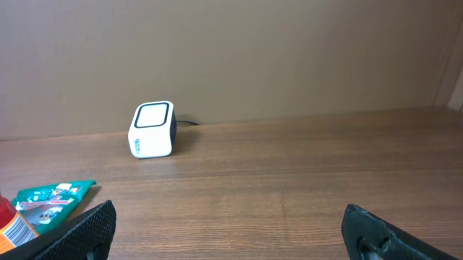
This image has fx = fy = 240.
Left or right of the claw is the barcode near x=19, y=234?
Looks like left.
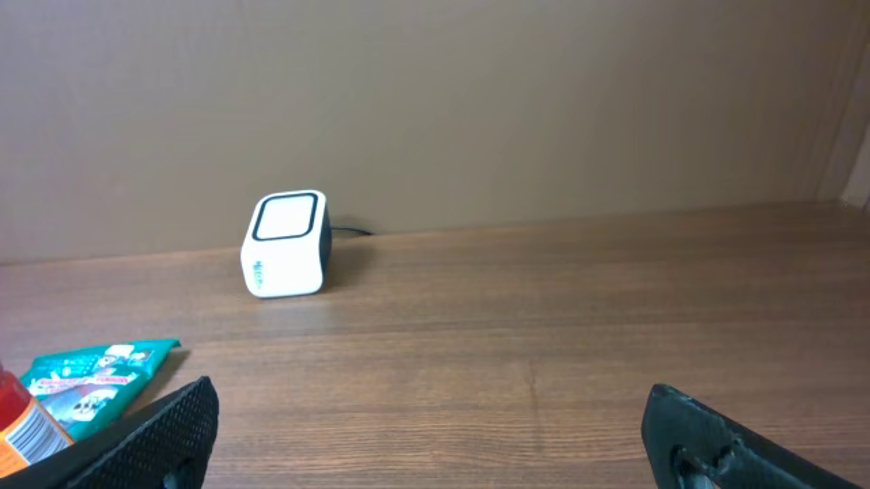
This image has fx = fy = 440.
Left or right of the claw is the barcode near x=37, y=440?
Looks like left.
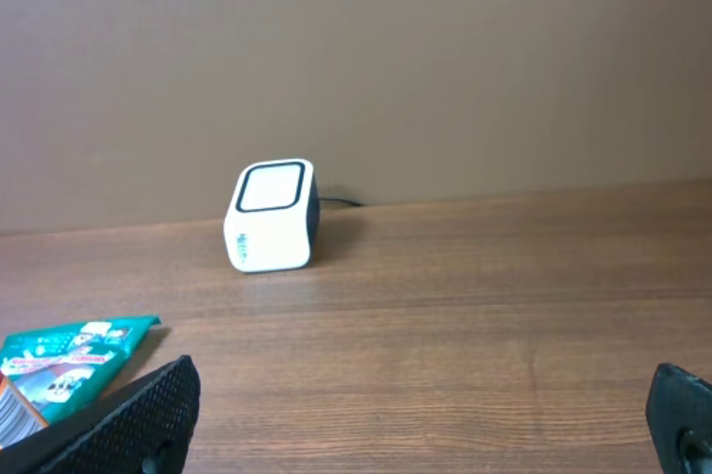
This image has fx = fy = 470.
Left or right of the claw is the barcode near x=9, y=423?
Looks like left.
